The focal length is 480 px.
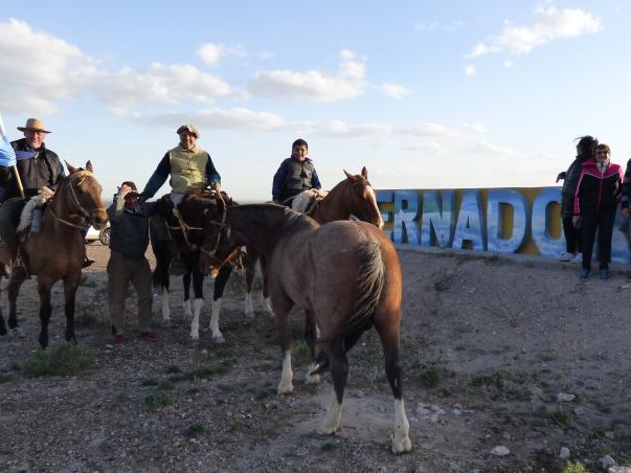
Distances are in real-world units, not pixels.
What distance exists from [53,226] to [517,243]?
8.86 m

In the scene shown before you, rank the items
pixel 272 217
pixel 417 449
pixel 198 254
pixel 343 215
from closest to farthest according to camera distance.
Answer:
pixel 417 449 → pixel 272 217 → pixel 343 215 → pixel 198 254

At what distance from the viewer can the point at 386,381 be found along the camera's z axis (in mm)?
5872

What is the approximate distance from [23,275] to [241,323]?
352cm

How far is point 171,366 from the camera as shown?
662cm

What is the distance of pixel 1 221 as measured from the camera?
7535mm

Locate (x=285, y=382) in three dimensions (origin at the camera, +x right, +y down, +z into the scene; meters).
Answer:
(-0.34, 1.71, 5.66)

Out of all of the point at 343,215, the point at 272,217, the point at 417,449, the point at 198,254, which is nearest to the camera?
the point at 417,449

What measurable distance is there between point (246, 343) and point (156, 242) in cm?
248

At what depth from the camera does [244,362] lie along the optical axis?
688 centimetres

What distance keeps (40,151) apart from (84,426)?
5107mm

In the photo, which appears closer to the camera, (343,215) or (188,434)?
(188,434)

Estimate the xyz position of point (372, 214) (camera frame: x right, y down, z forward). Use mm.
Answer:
(816, -321, 6815)

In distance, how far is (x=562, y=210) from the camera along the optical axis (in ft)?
29.6

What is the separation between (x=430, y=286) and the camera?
10.1 meters

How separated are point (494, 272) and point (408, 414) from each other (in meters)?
5.68

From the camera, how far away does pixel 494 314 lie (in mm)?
8123

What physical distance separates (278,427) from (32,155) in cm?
604

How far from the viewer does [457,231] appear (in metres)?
12.1

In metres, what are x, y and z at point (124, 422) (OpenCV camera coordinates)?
(-1.89, 1.85, 4.95)

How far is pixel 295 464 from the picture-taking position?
406 cm

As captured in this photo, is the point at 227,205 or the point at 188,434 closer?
the point at 188,434

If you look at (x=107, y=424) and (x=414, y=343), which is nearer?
(x=107, y=424)
